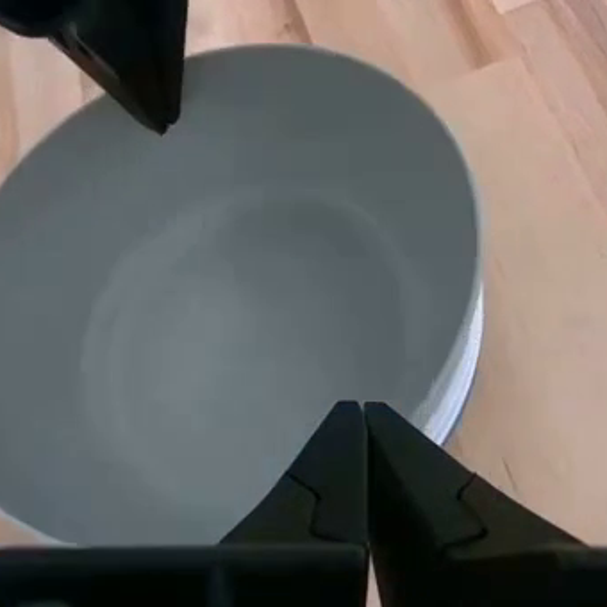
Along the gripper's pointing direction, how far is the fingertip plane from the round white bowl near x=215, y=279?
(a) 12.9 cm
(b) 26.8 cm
(a)
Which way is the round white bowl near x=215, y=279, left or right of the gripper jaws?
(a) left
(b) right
(a)
